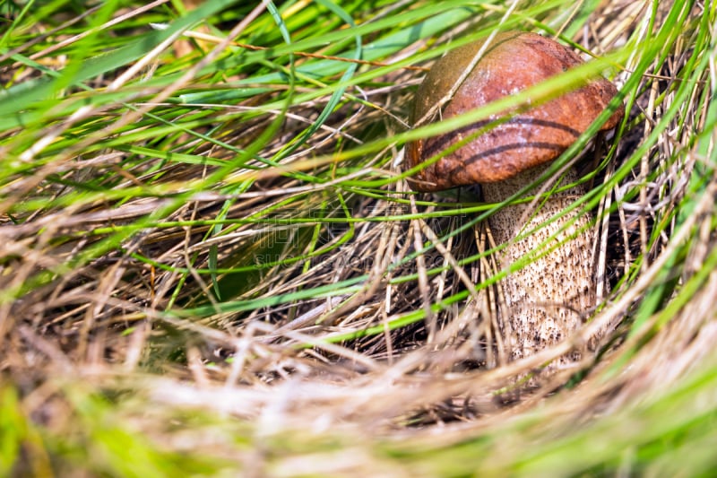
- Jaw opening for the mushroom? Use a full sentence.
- The width of the mushroom is 7.0 cm.
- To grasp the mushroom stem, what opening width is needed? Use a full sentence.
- The real width of the mushroom stem is roughly 3.2 cm.
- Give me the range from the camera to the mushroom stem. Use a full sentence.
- The distance from the camera to the mushroom stem is 27.6 cm.
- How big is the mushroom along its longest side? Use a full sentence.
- Measured end to end, the mushroom is approximately 10.6 cm.
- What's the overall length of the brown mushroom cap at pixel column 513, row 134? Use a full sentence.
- In real life, the brown mushroom cap at pixel column 513, row 134 is about 6.6 cm long.
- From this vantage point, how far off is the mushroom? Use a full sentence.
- The estimated depth of the mushroom from the camera is 24.5 cm.
